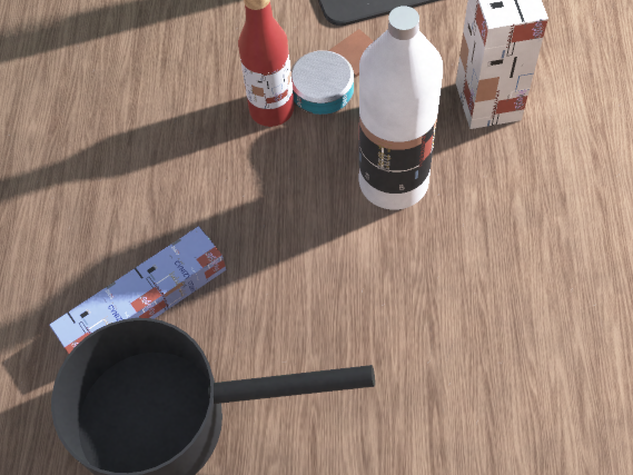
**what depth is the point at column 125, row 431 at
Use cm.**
107.7 centimeters.

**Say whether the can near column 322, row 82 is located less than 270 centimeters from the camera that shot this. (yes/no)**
Yes.

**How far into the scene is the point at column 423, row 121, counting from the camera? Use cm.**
103.8 centimeters.

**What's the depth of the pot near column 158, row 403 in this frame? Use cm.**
109.1 centimeters.

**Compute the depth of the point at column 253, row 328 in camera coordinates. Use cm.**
113.2 centimeters.

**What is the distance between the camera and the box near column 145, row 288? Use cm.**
111.4 centimeters.

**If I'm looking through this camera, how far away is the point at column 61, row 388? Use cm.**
102.5 centimeters.

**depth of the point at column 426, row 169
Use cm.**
114.8 centimeters.

